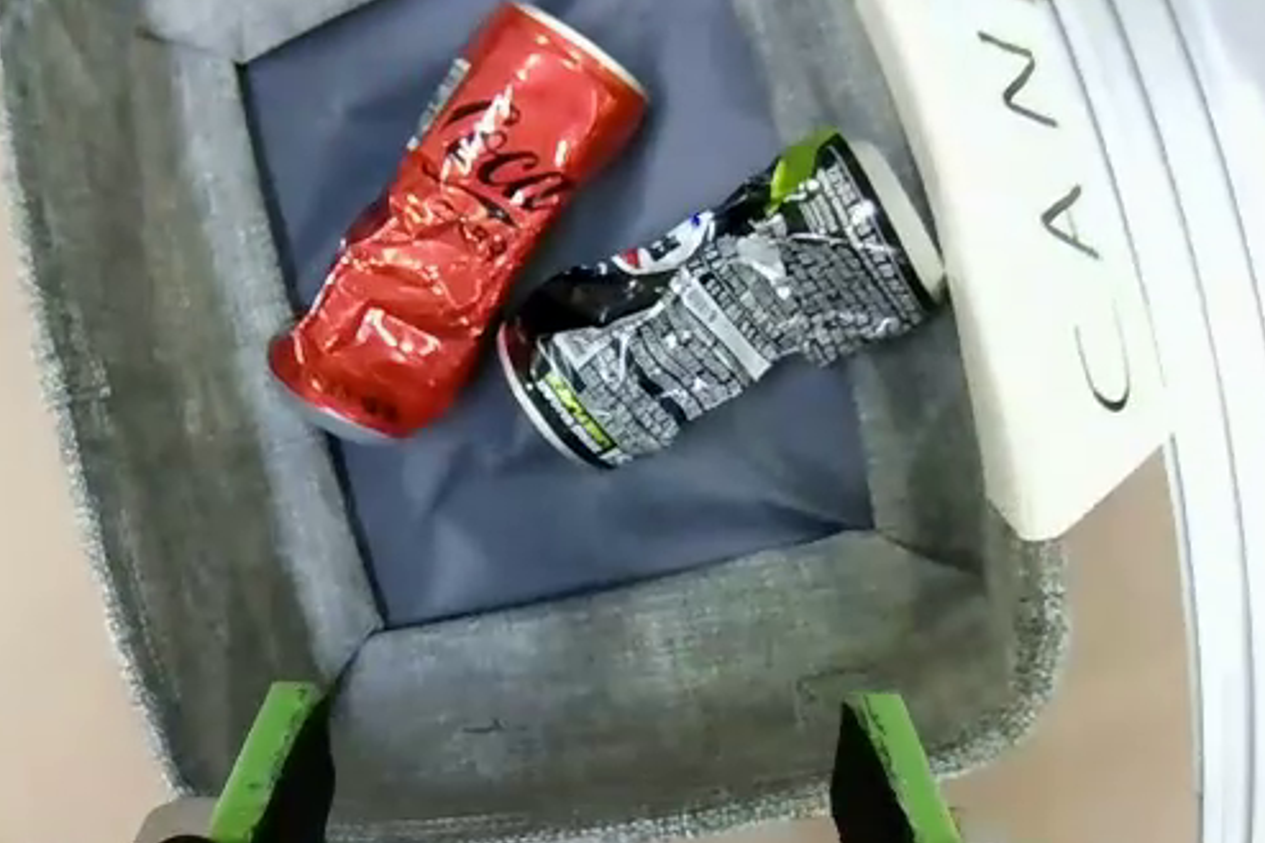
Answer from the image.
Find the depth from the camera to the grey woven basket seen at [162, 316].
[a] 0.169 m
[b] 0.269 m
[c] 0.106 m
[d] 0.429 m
b

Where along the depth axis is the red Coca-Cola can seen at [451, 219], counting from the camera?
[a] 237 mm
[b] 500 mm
a

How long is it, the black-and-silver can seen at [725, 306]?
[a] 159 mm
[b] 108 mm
b

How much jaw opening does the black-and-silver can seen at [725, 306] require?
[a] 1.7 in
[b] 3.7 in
a

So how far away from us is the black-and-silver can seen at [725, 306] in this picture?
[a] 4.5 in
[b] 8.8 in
b

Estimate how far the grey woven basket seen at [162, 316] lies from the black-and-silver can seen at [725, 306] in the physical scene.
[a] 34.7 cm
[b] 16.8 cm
b

